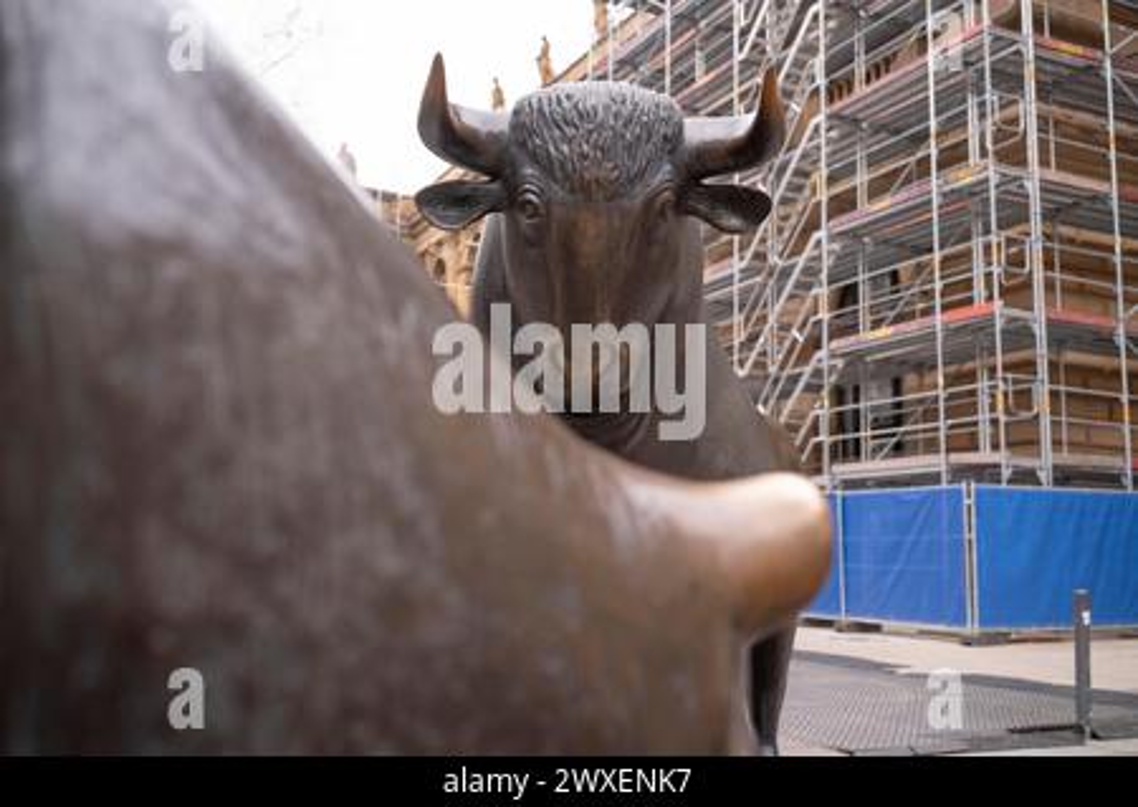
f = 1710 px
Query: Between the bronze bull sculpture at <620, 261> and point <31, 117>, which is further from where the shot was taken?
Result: the bronze bull sculpture at <620, 261>
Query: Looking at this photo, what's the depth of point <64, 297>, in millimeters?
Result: 2471 mm
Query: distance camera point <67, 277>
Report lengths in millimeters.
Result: 2474 mm
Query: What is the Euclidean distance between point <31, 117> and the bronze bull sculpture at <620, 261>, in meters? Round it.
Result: 2.11 m
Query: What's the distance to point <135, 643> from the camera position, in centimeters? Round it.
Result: 247 cm
